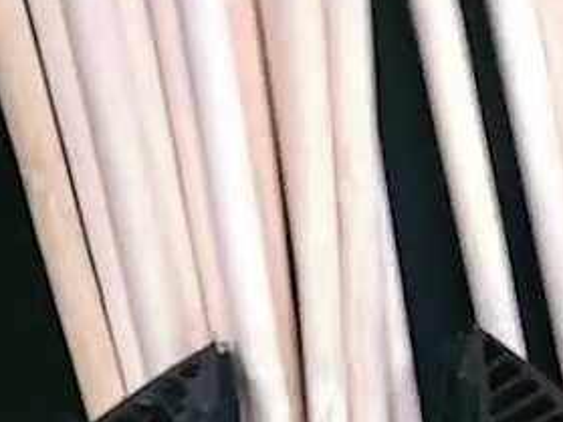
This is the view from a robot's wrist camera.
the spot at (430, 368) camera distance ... 13.6 centimetres.
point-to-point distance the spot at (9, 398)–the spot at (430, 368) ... 6.1 centimetres.
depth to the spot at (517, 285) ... 13.5 centimetres.
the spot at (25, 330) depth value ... 12.7 centimetres.
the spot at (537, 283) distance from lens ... 13.6 centimetres.
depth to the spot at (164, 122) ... 12.0 centimetres.
